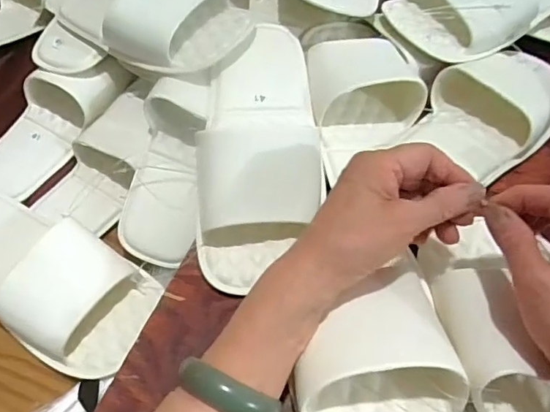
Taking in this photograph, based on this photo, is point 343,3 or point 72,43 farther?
point 72,43

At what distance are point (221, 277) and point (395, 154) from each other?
15.8 centimetres

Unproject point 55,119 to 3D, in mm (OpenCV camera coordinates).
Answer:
(-239, -95, 546)

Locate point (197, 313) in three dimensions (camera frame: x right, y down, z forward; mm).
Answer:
(-58, 80, 380)

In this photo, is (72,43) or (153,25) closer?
(153,25)

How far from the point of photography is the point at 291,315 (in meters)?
0.30

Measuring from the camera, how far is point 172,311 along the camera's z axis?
0.38m

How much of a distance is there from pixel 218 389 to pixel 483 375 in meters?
0.15

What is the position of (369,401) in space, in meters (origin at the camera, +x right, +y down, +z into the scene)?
(0.061, 0.126, 0.335)

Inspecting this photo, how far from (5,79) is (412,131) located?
0.50 metres

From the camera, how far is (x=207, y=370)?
296 mm

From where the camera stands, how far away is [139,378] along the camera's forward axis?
35.4 centimetres

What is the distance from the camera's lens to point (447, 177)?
0.33m

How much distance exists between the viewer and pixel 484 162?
44.6 centimetres

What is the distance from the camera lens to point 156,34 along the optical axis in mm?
440

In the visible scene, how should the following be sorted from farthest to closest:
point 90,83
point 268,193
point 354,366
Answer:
1. point 90,83
2. point 268,193
3. point 354,366

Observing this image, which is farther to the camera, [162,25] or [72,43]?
[72,43]

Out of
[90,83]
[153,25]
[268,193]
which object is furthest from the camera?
[90,83]

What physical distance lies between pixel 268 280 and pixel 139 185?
20.0 centimetres

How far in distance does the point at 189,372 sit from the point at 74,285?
15.1cm

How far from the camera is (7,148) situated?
534 mm

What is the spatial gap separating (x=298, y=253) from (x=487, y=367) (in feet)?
0.42

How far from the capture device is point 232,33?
45.3cm
